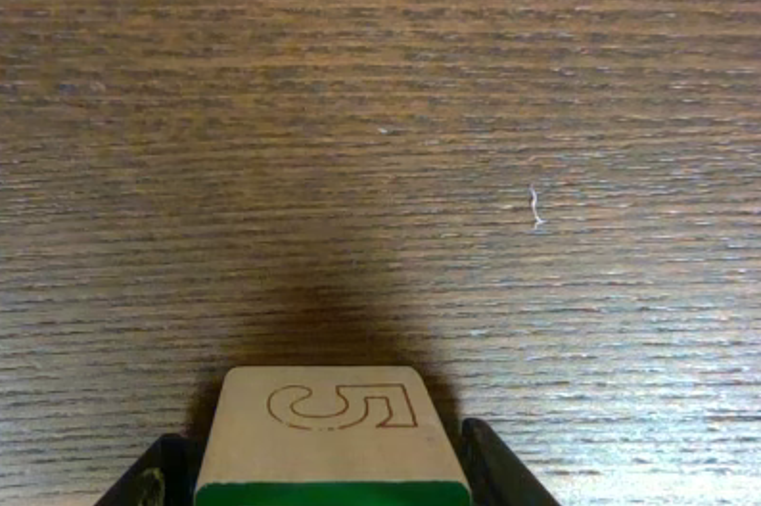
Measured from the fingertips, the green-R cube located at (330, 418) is 1.7 cm away.
